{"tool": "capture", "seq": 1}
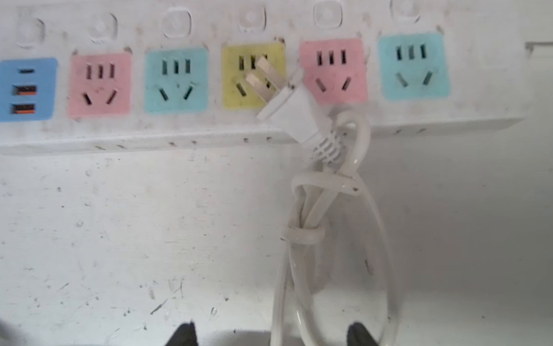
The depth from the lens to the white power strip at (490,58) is 6.2in.
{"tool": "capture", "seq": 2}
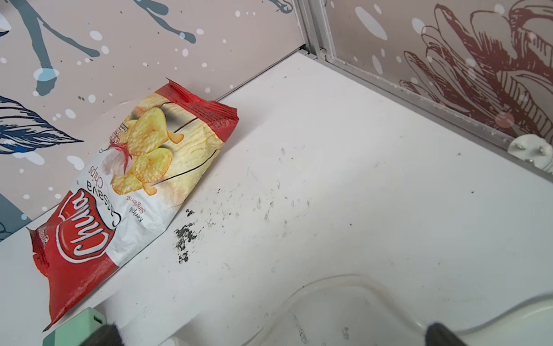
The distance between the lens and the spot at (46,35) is 16.0in.
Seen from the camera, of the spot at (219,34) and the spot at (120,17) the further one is the spot at (219,34).
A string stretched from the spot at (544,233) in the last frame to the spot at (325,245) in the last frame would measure 6.1in.
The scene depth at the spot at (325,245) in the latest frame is 10.7in.
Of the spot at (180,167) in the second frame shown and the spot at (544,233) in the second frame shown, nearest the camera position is the spot at (544,233) in the second frame shown.
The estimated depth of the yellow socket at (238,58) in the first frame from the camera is 6.4in.
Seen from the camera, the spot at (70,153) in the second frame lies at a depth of 19.2in.
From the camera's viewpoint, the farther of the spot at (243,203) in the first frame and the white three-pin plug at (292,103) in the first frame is the spot at (243,203) in the first frame.
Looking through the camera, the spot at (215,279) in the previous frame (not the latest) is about 7.0in away.
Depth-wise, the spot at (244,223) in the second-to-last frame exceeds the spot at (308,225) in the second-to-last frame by 1.1in.
